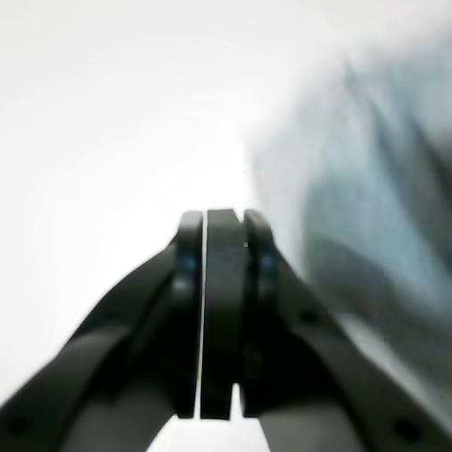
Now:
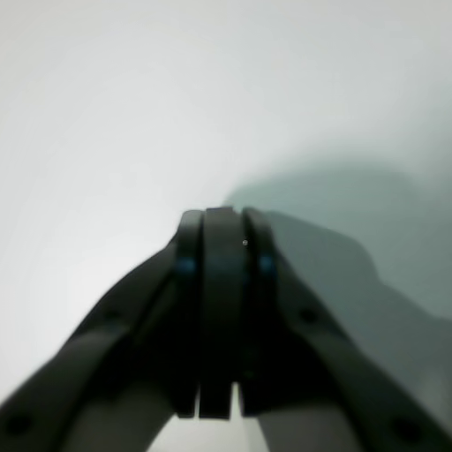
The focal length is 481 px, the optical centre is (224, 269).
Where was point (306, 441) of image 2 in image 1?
on the gripper
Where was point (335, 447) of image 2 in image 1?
on the gripper
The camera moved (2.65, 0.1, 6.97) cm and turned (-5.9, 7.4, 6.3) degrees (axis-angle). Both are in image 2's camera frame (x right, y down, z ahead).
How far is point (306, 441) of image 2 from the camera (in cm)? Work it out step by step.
In image 1: it moves with the camera, so can't triangulate
Depth: about 8.2 cm
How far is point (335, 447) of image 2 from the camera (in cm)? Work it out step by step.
In image 1: it moves with the camera, so can't triangulate
Depth: about 7.0 cm
